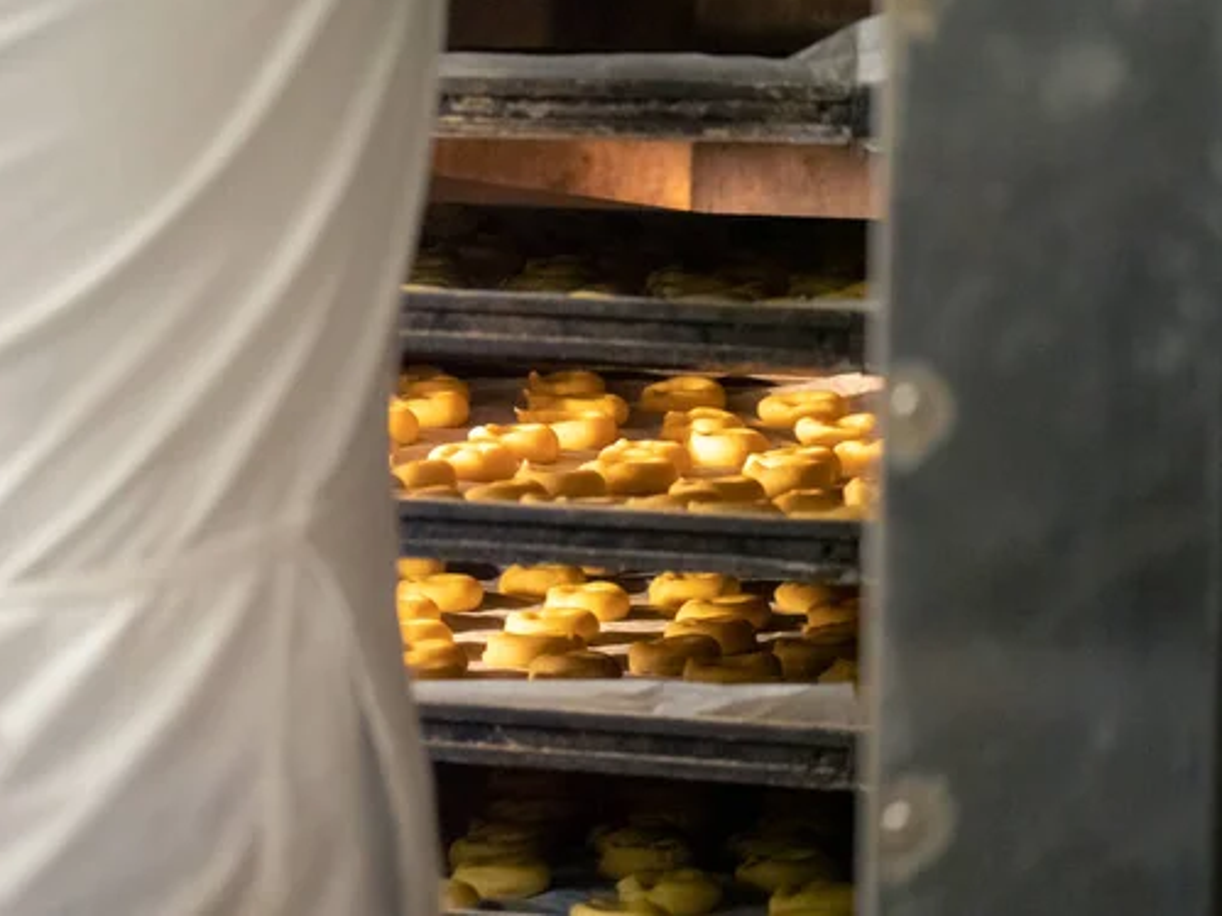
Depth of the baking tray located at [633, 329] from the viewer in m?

Approximately 2.06 m.

